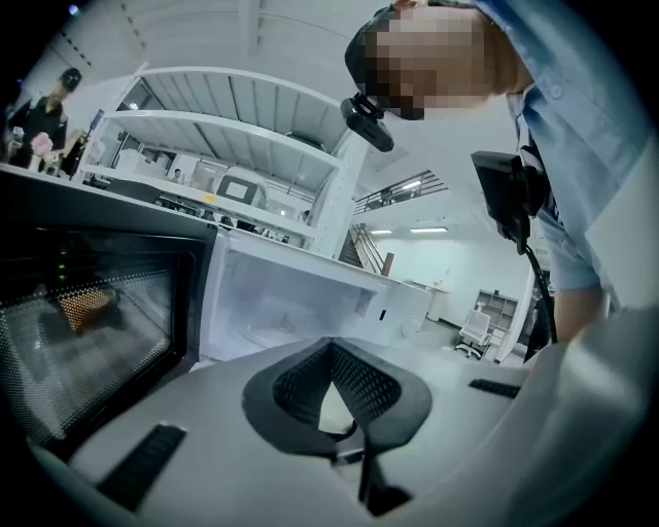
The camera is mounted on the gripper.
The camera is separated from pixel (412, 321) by 11.1 in.
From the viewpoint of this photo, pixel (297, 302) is 20.3 in away.
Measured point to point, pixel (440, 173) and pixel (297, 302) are 102.7 in apart.
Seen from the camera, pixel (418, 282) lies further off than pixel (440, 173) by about 83.9 in.
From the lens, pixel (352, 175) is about 48.7 in away.
